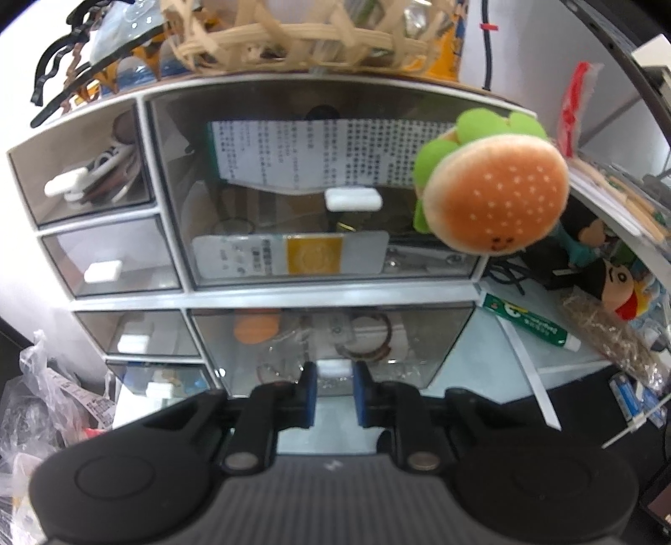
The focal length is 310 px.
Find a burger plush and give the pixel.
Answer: column 495, row 197
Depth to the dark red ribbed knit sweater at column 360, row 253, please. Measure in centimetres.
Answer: I'd need a view that shows the dark red ribbed knit sweater, and this one doesn't.
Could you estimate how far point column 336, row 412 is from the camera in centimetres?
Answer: 19.0 cm
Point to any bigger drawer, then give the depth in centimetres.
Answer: column 314, row 188, 10.7 cm
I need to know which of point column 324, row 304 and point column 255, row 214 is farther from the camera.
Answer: point column 324, row 304
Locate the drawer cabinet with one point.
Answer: column 268, row 293
